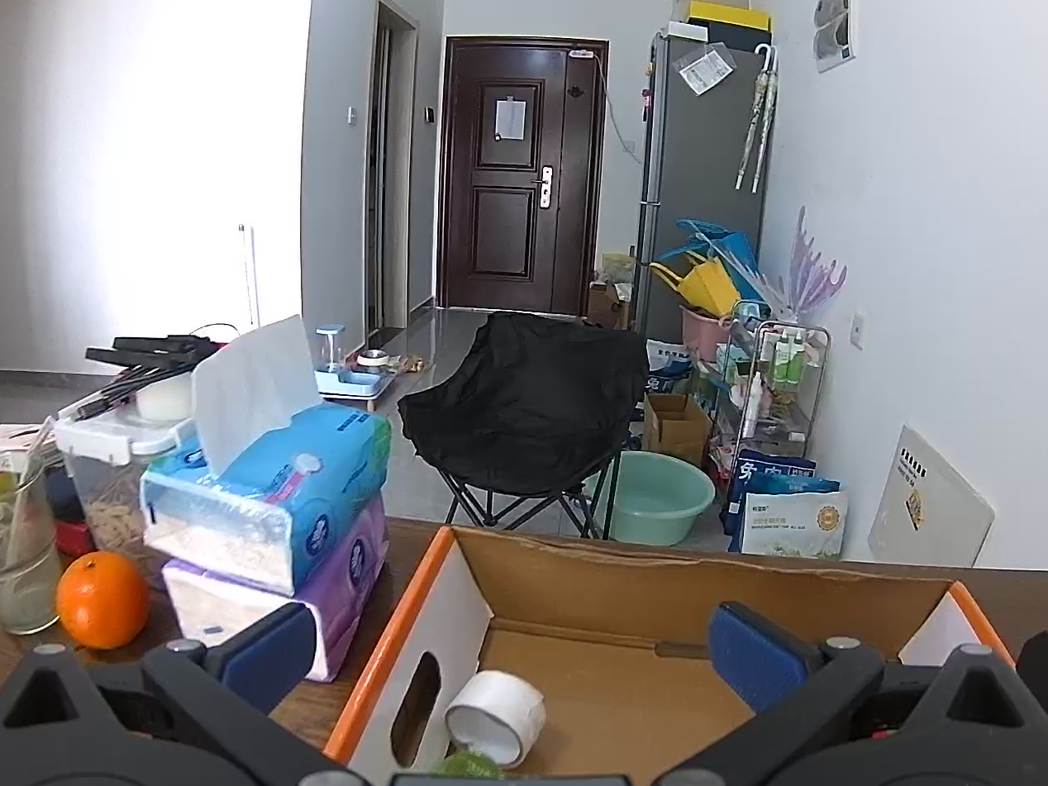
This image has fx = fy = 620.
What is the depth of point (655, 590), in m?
0.347
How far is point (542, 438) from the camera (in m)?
1.509
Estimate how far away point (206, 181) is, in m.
2.244
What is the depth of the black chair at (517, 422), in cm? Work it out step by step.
Real span ≈ 54.4 cm
Endpoints: (399, 403), (627, 441)
Apparent span = √((627 - 399)² + (441 - 403)²) = 231 px
Distance = focal length × real span / apparent span = 620 × 54.4 / 231 = 146.0 cm
